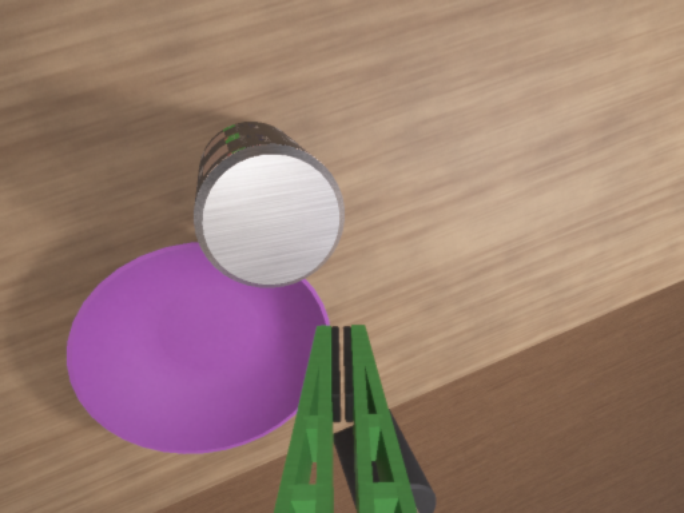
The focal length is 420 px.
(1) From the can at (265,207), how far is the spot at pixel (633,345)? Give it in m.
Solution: 1.718
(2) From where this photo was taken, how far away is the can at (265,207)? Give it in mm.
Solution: 201
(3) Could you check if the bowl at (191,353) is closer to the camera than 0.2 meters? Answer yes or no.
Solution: No
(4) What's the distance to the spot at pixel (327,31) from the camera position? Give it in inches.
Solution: 11.0
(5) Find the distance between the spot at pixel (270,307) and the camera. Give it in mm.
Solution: 341
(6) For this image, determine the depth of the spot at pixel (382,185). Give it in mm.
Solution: 333
